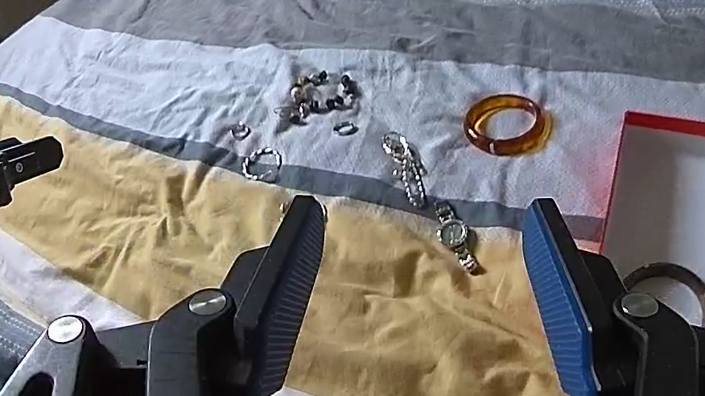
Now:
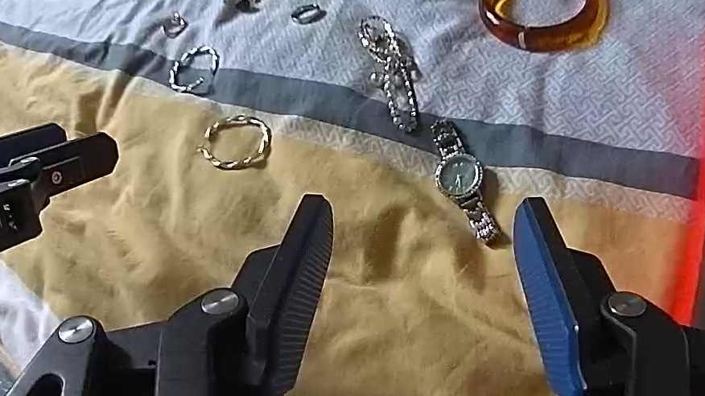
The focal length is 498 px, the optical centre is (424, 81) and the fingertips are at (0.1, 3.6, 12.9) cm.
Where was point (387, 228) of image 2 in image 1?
[409, 264]
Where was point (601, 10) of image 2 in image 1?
[546, 126]
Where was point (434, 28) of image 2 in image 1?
[433, 140]
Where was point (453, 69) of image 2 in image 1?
[447, 168]
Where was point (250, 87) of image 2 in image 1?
[308, 178]
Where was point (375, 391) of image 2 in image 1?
[406, 355]
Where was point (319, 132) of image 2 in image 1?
[360, 207]
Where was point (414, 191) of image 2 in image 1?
[424, 243]
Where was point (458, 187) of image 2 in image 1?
[451, 240]
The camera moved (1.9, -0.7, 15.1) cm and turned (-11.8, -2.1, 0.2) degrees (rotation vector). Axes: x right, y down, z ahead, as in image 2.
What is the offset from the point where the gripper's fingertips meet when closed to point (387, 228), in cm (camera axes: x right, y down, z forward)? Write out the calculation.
In image 1: (409, 264)
Lens distortion: too large to triangulate
Estimated depth ≈ 22.3 cm
Right of the camera ≈ -1.7 cm
Down from the camera ≈ 6.8 cm
Offset = (right, down, depth) − fingertips = (-1.7, 6.8, 22.3) − (0.1, 3.6, 12.9) = (-1.8, 3.2, 9.4) cm
If I closed now, would that point be between the fingertips? no
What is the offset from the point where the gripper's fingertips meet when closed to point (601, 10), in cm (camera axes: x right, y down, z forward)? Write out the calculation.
In image 1: (546, 126)
Lens distortion: too large to triangulate
Estimated depth ≈ 29.8 cm
Right of the camera ≈ 11.2 cm
Down from the camera ≈ -4.5 cm
Offset = (right, down, depth) − fingertips = (11.2, -4.5, 29.8) − (0.1, 3.6, 12.9) = (11.1, -8.1, 16.9) cm
If I closed now, would that point be between the fingertips? no
